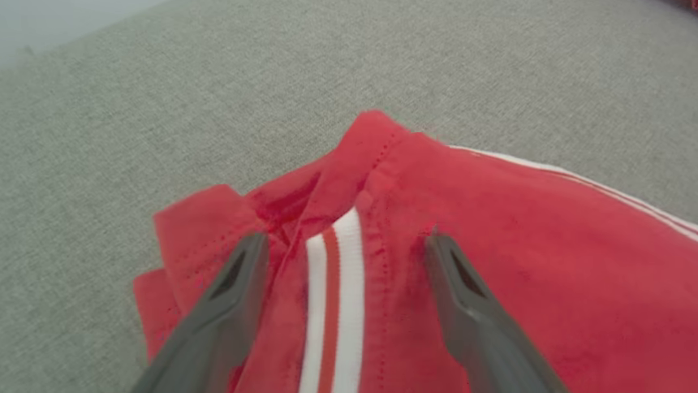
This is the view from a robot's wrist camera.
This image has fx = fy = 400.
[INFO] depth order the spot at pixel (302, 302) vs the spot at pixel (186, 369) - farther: spot at pixel (302, 302)
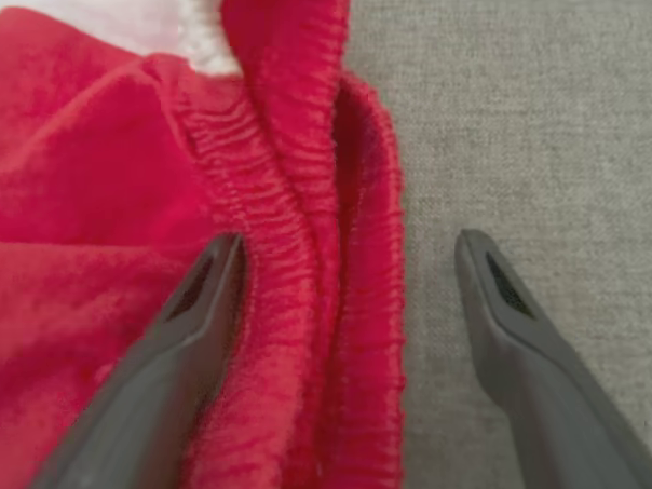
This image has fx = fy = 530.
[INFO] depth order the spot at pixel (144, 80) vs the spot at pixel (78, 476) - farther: spot at pixel (144, 80)
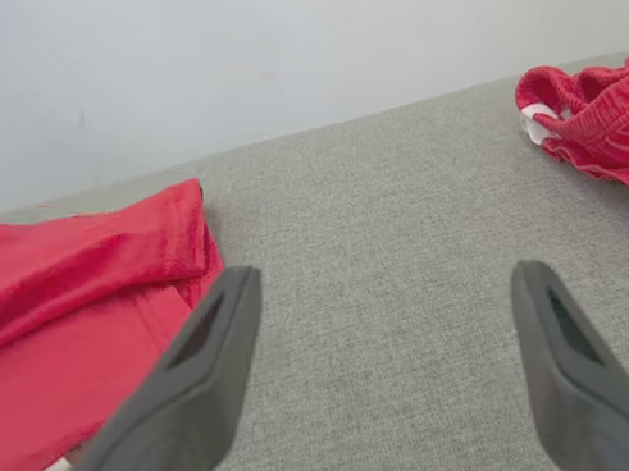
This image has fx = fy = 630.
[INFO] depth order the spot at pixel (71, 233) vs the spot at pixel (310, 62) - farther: spot at pixel (310, 62)
